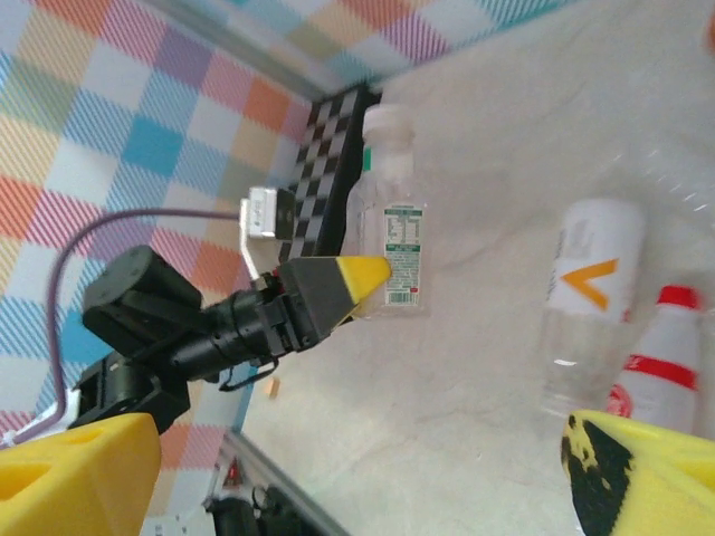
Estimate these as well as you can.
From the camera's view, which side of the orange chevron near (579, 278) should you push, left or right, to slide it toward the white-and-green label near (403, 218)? Right
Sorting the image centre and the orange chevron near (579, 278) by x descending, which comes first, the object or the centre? The object
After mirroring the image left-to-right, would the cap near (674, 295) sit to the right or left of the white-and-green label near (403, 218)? Left
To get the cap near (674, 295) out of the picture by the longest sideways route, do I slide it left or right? Left
